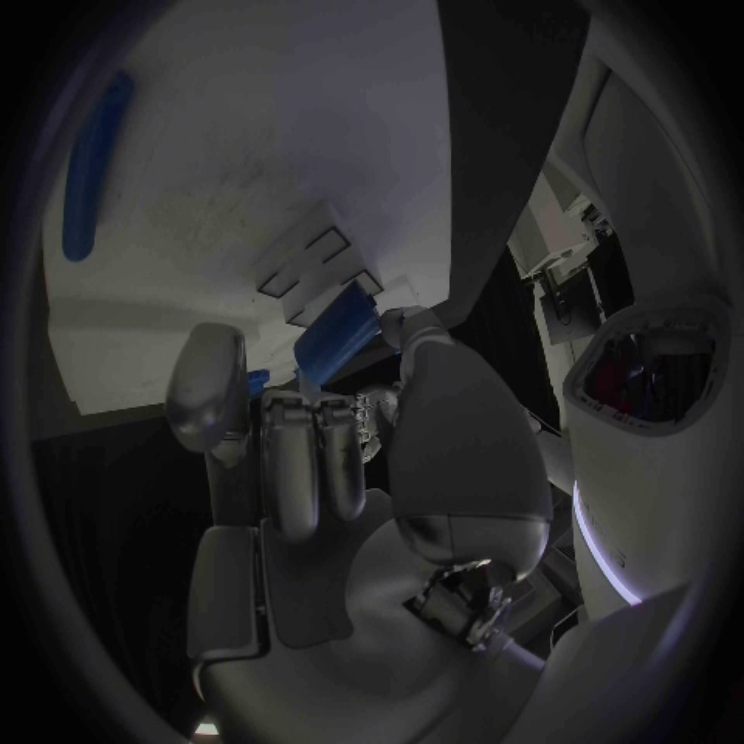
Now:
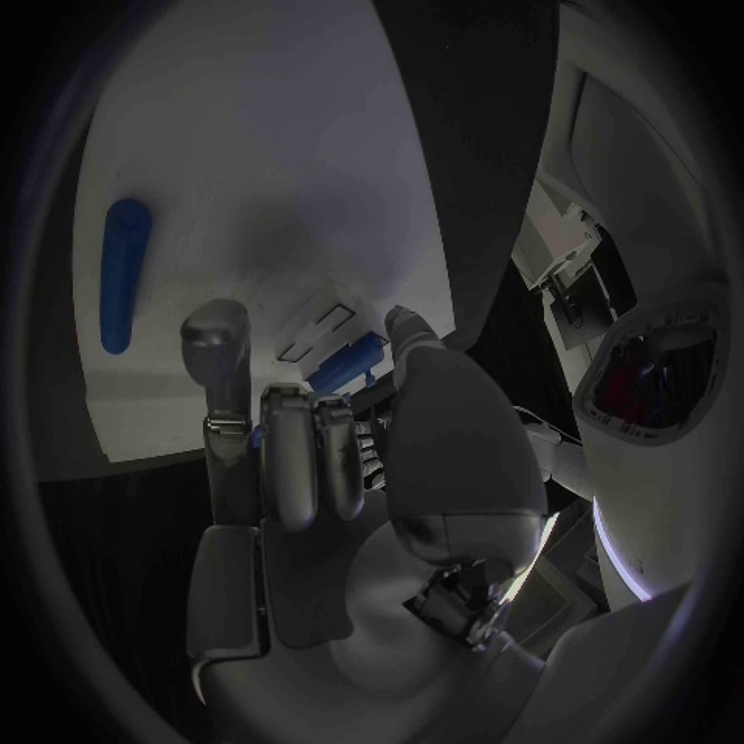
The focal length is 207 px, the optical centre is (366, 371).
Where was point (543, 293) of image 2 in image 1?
[534, 285]
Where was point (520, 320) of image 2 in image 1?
[509, 307]
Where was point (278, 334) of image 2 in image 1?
[260, 262]
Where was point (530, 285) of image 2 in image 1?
[523, 275]
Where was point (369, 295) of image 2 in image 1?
[365, 232]
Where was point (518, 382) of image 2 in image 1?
[502, 367]
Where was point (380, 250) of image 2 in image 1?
[383, 178]
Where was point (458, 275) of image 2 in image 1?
[459, 233]
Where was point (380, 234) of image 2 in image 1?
[385, 158]
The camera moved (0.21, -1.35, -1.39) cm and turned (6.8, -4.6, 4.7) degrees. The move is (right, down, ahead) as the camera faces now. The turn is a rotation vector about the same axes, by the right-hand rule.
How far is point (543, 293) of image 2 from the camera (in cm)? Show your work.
Same point in image 1: (534, 285)
Lens distortion: too large to triangulate
Depth by eye ≈ 117.1 cm
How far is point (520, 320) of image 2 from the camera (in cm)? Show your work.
Same point in image 1: (509, 307)
Lens distortion: too large to triangulate
Depth by eye ≈ 95.7 cm
